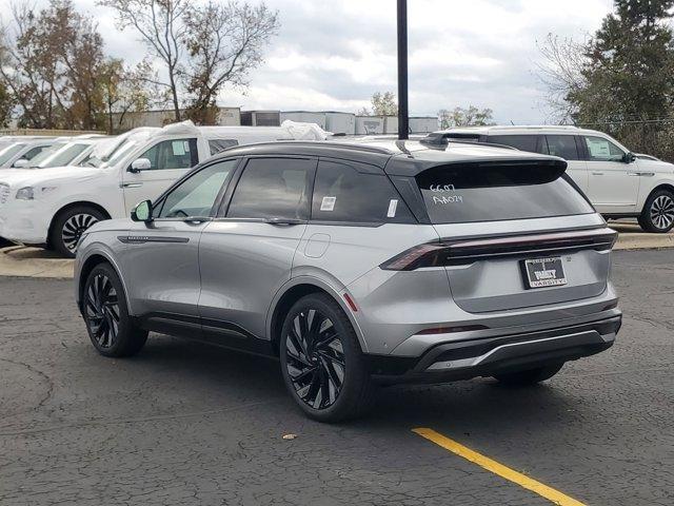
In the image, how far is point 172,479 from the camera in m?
4.86

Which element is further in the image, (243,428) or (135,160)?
(135,160)

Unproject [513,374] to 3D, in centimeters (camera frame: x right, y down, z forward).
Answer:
(124, 86, 667)

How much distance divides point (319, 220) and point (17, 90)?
51.9 metres

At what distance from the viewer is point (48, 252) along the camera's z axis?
14.7 metres

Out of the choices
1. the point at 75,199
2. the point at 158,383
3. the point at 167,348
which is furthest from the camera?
the point at 75,199

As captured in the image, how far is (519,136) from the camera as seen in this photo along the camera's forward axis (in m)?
15.8

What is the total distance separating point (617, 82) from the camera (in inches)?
1433

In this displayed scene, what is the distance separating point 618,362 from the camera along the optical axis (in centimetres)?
746

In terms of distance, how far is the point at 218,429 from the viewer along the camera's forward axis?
573 centimetres

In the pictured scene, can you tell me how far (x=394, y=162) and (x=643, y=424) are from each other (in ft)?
7.18

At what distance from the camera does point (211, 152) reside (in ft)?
48.1

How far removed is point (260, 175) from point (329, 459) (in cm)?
223

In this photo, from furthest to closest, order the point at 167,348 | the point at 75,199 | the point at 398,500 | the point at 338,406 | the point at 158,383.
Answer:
the point at 75,199, the point at 167,348, the point at 158,383, the point at 338,406, the point at 398,500

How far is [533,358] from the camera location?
5.48m

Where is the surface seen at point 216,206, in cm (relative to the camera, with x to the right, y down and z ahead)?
(-86, -34, 679)

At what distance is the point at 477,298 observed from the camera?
531 centimetres

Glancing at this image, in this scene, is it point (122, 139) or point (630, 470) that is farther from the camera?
point (122, 139)

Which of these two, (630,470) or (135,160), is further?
(135,160)

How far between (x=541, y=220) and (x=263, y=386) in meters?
2.36

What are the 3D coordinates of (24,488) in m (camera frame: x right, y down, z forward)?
(-1.57, 1.18, 4.76)

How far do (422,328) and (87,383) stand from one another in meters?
2.91

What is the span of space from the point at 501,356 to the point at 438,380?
38cm
